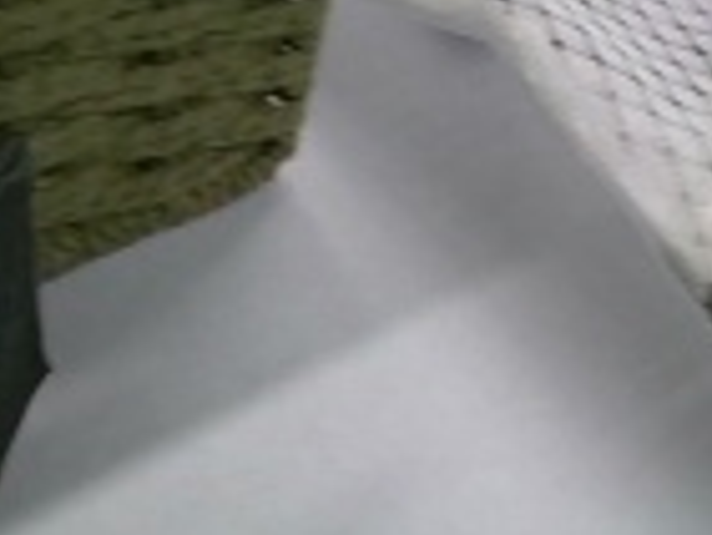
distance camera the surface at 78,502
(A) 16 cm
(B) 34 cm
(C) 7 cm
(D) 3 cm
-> (A)
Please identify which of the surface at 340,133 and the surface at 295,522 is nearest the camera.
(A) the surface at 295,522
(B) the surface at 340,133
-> (A)
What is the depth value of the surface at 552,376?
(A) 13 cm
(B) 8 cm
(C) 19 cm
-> (C)
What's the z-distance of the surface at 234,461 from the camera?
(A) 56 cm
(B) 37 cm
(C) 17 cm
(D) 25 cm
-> (C)
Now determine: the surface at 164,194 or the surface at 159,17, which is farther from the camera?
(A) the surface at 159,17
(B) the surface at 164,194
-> (B)
